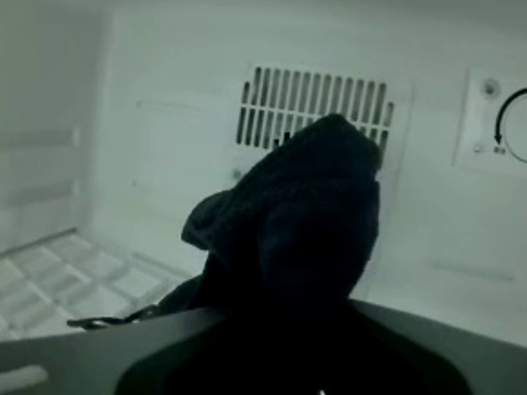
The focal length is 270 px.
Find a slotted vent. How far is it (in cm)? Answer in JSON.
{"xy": [285, 102], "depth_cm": 15.0}
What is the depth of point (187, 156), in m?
0.169
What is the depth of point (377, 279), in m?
0.148
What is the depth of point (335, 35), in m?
0.138
